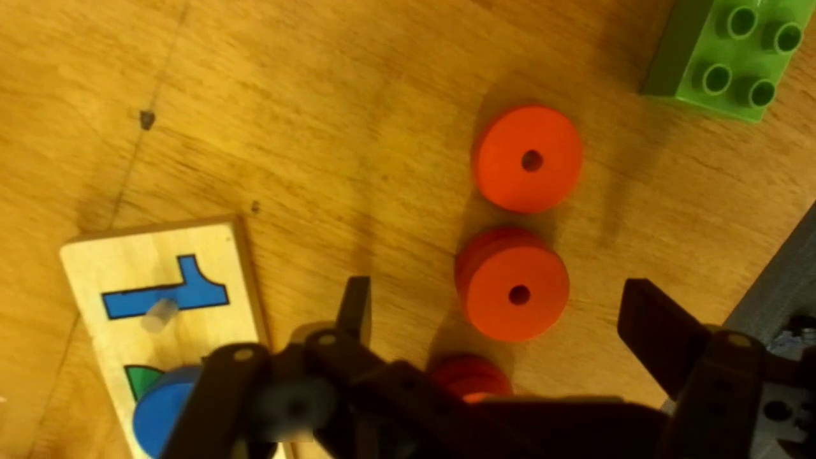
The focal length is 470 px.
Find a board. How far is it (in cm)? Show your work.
Pixel: (180, 262)
Edge pixels: (95, 353), (257, 294)
Span in the image = sqrt((257 - 95)^2 + (353 - 294)^2) = 172 px
Real span: about 5.6 cm
Distance = focal length * real span / span in the image = 470 * 5.6 / 172 = 15.3 cm
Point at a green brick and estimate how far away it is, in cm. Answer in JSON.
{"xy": [729, 42], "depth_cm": 13.9}
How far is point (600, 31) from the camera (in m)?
0.153
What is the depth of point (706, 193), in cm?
17.4
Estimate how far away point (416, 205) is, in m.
0.165
